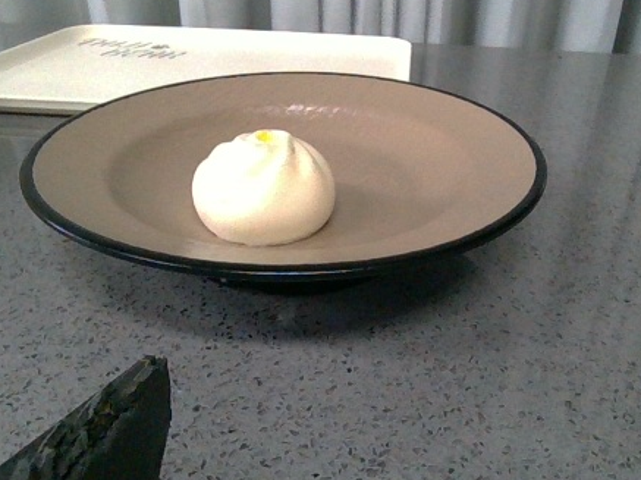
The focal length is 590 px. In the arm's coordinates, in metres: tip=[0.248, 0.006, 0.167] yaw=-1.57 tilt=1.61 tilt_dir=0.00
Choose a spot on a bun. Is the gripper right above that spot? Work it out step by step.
Bun: pixel (264, 188)
Where the gripper would land: below the image
Offset right in the image ≈ -0.039 m
Offset up in the image ≈ 0.124 m
Image right, in the arm's axes = (cos(yaw), sin(yaw)) = (cos(-1.57), sin(-1.57)) = (0.001, -1.000)
Image up, in the arm's axes = (-sin(yaw), cos(yaw)) = (1.000, 0.001)
Move = offset right * image right + offset up * image up = -0.039 * (0.001, -1.000) + 0.124 * (1.000, 0.001) = (0.124, 0.039) m
Target = tip + move = (0.248, 0.006) + (0.124, 0.039) = (0.372, 0.045) m
Length of the move = sqrt(0.124^2 + 0.039^2) = 0.130 m
Lined up (within 0.02 m)? 0.130 >= 0.02, so no
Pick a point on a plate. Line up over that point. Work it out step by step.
Plate: pixel (434, 163)
Where the gripper would land: below the image
Offset right in the image ≈ 0.035 m
Offset up in the image ≈ 0.198 m
Image right, in the arm's axes = (cos(yaw), sin(yaw)) = (cos(-1.57), sin(-1.57)) = (0.001, -1.000)
Image up, in the arm's axes = (-sin(yaw), cos(yaw)) = (1.000, 0.001)
Move = offset right * image right + offset up * image up = 0.035 * (0.001, -1.000) + 0.198 * (1.000, 0.001) = (0.198, -0.035) m
Target = tip + move = (0.248, 0.006) + (0.198, -0.035) = (0.446, -0.029) m
Length of the move = sqrt(0.198^2 + (-0.035)^2) = 0.201 m
Already lined up (within 0.02 m)? 0.201 >= 0.02, so no
